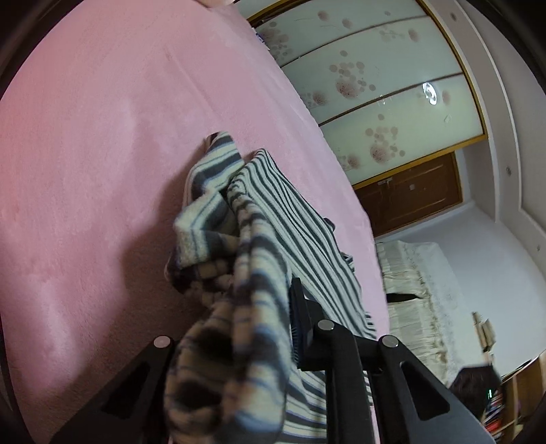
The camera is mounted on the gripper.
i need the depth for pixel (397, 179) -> 235.7 centimetres
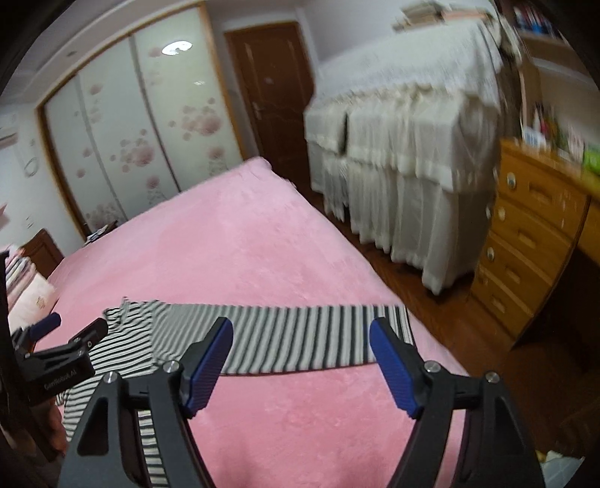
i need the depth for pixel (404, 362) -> 7.8 centimetres
